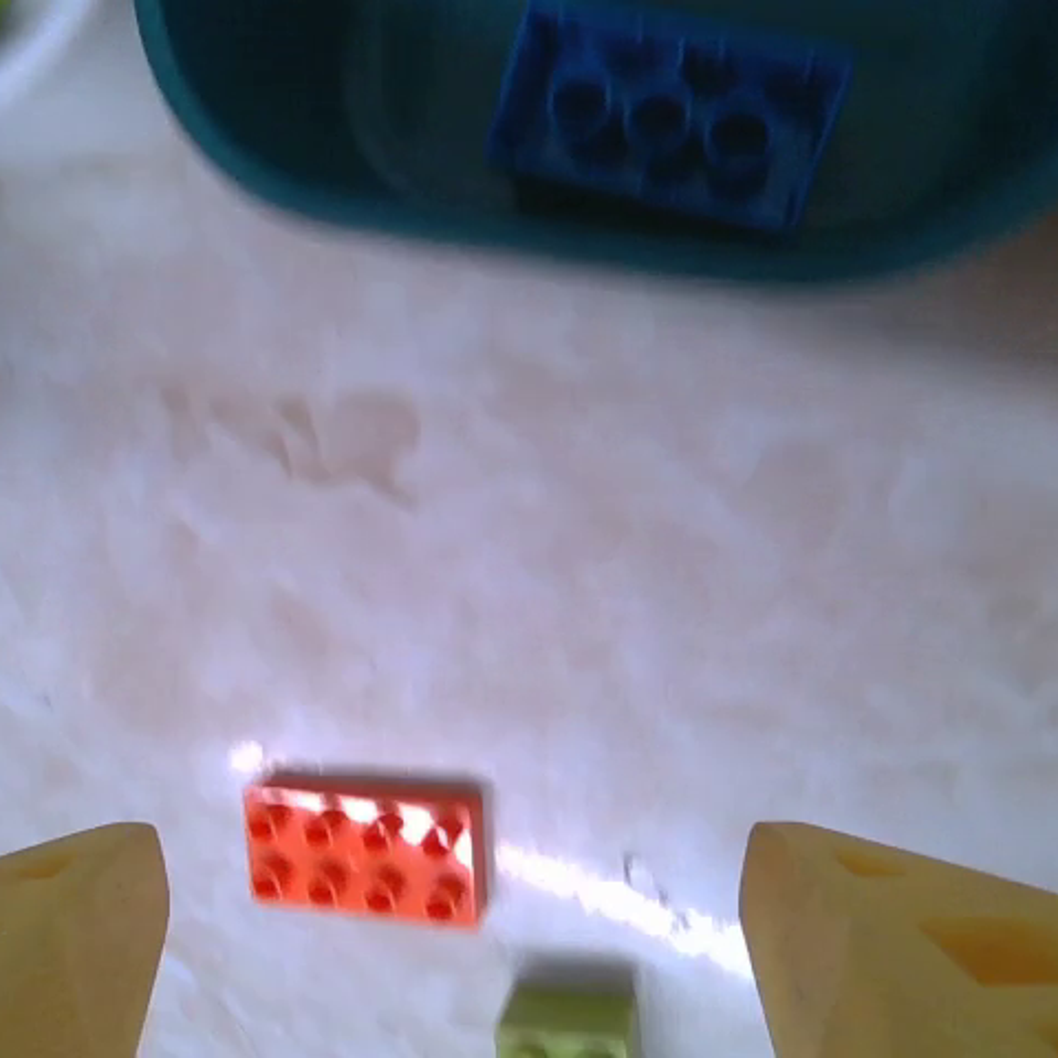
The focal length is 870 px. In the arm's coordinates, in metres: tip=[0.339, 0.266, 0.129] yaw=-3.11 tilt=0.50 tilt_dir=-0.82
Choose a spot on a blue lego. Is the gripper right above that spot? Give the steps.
Blue lego: at (671, 111)
Spot straight below the gripper: (619, 650)
Offset right in the image ≈ 0.013 m
Offset up in the image ≈ 0.113 m
Image right, in the arm's axes = (cos(yaw), sin(yaw)) = (cos(-3.11), sin(-3.11)) = (-1.000, -0.032)
Image up, in the arm's axes = (-sin(yaw), cos(yaw)) = (0.032, -1.000)
Move = offset right · image right + offset up · image up = 0.013 · (-1.000, -0.032) + 0.113 · (0.032, -1.000) = (-0.009, -0.113) m
Target = tip + move = (0.339, 0.266) + (-0.009, -0.113) = (0.330, 0.153) m
Distance to move = √((-0.009)² + (-0.113)²) = 0.113 m
Lined up (within 0.02 m)? 0.113 ≥ 0.02, so no
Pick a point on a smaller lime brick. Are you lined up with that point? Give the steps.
Smaller lime brick: at (547, 1019)
Spot straight below the gripper: (619, 650)
Offset right in the image ≈ -0.015 m
Offset up in the image ≈ -0.091 m
Image right, in the arm's axes = (cos(yaw), sin(yaw)) = (cos(-3.11), sin(-3.11)) = (-1.000, -0.032)
Image up, in the arm's axes = (-sin(yaw), cos(yaw)) = (0.032, -1.000)
Move = offset right · image right + offset up · image up = -0.015 · (-1.000, -0.032) + (-0.091) · (0.032, -1.000) = (0.012, 0.091) m
Target = tip + move = (0.339, 0.266) + (0.012, 0.091) = (0.351, 0.357) m
Distance to move = √(0.012² + 0.091²) = 0.092 m
Lined up (within 0.02 m)? 0.092 ≥ 0.02, so no
